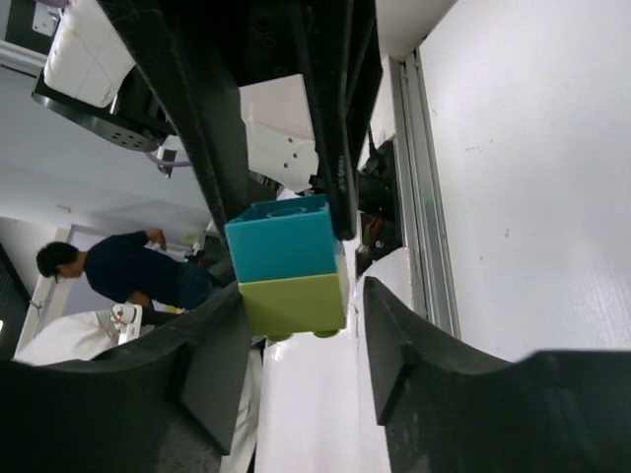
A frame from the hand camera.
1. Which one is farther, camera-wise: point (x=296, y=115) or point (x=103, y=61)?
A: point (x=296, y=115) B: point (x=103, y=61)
A
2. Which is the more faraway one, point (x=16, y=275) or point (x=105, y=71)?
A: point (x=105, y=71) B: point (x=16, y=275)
B
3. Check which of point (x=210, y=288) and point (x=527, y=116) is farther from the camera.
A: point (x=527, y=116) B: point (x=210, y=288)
B
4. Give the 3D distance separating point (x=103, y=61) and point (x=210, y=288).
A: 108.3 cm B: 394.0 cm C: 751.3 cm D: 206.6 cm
D
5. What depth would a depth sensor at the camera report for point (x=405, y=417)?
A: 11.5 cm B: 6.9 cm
B
